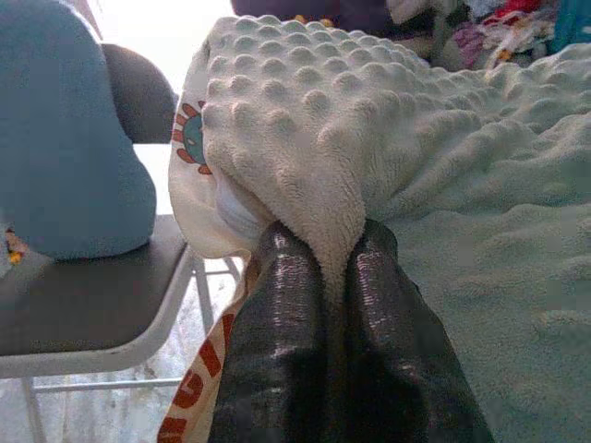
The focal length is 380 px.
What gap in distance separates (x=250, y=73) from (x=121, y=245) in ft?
2.176

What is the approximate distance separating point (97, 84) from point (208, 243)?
603 mm

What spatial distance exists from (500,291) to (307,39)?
0.117 meters

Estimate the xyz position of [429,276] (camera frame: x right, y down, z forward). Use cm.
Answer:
(3.3, 1.4, 9.7)

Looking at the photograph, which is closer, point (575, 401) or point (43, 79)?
point (575, 401)

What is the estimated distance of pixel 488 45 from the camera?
1238mm

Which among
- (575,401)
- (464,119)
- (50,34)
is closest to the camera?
(575,401)

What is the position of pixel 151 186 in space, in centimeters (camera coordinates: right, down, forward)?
(-27.5, -6.6, 70.3)

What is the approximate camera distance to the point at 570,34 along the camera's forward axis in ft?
3.273

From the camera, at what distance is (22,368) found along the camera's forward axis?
0.551 m

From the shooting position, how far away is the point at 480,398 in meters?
0.074

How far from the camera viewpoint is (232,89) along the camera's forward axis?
4.89 inches

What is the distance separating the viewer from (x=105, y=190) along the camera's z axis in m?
0.649

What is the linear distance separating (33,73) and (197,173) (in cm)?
60.4

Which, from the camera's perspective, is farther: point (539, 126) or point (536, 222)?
point (539, 126)

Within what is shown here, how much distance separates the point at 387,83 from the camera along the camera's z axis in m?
0.127

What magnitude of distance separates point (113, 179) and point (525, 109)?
0.641m

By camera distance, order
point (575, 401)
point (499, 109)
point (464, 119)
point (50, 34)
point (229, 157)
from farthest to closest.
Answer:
point (50, 34), point (499, 109), point (464, 119), point (229, 157), point (575, 401)

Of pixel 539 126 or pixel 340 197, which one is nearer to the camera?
pixel 340 197

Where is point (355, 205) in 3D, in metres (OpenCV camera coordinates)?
(0.012, -0.004, 0.082)

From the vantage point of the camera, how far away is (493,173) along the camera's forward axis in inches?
4.65

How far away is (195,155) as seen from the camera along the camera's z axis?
14.6cm

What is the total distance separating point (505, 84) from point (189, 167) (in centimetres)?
14.3
